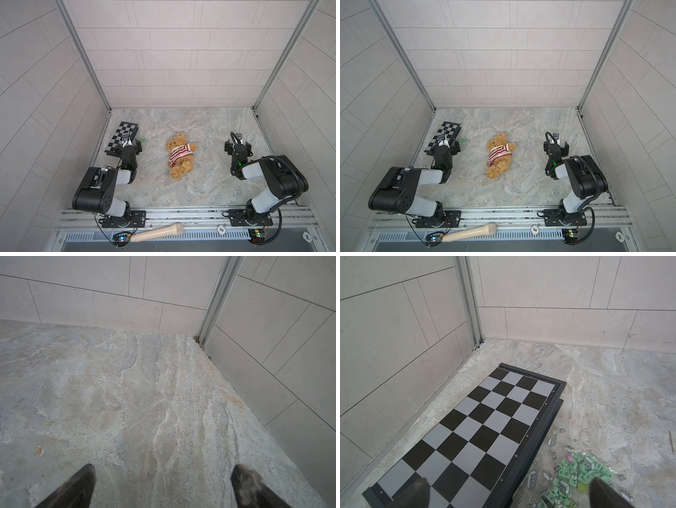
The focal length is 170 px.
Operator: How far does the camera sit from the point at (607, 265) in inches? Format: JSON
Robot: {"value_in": 13.6}
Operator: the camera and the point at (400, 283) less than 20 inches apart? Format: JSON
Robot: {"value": true}
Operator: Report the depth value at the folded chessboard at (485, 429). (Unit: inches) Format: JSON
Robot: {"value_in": 8.1}
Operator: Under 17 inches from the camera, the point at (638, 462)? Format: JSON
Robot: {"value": true}
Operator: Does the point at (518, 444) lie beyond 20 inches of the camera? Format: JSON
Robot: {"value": false}
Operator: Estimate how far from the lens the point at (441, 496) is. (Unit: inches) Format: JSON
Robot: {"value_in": 6.0}
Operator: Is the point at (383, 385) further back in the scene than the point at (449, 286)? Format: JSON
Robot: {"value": false}
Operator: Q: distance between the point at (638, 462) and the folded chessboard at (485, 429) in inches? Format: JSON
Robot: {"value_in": 7.6}
